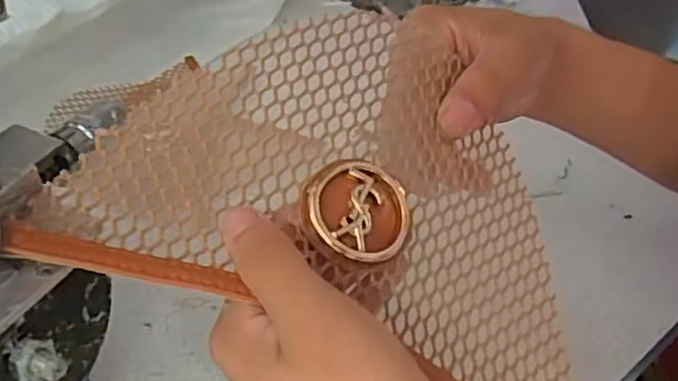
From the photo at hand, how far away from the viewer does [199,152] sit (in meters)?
0.25

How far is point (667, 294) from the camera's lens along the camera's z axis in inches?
18.37

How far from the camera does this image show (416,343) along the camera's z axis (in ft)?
0.80

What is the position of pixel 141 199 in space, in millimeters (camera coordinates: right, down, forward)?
(-73, 3, 232)

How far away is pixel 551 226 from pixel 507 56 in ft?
0.81

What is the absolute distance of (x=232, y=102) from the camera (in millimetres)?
262

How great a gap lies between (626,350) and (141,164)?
1.142ft

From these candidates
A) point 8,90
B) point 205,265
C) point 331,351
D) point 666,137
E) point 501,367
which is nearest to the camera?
point 331,351

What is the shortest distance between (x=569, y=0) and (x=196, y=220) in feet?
4.84

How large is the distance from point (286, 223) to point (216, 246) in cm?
2.9

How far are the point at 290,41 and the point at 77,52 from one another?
0.47m

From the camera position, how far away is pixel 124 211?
0.23m

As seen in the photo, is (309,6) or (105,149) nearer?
(105,149)

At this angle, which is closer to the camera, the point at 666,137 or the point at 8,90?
the point at 666,137

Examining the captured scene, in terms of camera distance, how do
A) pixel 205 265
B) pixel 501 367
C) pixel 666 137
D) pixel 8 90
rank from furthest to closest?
pixel 8 90
pixel 666 137
pixel 501 367
pixel 205 265

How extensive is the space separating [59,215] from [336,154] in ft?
0.36

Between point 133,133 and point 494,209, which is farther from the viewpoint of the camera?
point 494,209

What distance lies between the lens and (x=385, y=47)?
0.954 ft

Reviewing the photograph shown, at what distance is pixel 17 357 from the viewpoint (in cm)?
19.2

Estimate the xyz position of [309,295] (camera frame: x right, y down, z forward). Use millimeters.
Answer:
(-10, 35, 207)

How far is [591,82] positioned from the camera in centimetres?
37.0

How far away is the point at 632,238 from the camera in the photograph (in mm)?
507

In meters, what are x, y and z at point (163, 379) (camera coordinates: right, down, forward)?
(-0.112, 0.121, 0.400)
